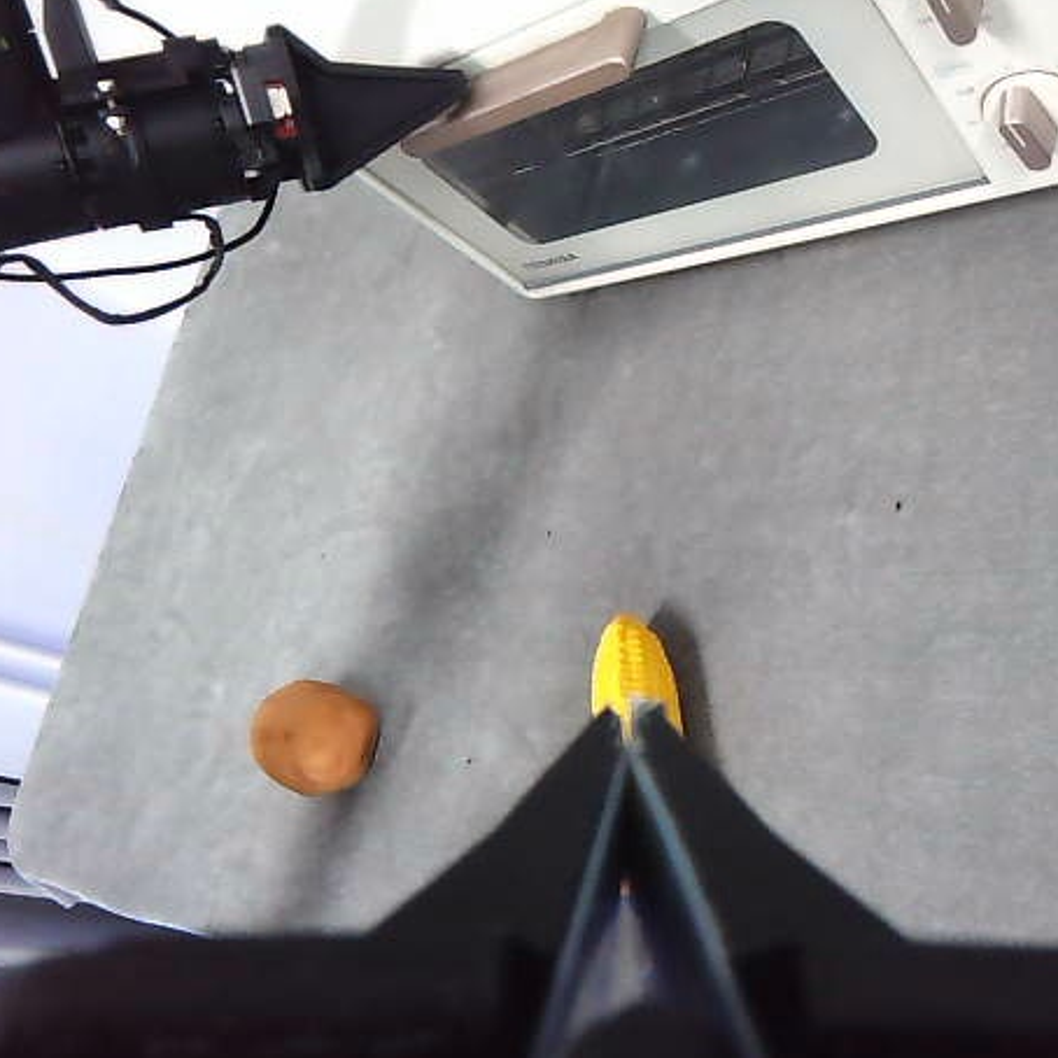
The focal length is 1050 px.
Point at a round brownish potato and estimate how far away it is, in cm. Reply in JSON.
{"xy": [318, 730], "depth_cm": 59.7}
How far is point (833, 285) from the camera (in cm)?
54.4
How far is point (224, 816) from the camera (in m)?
0.70
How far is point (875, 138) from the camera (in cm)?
45.2
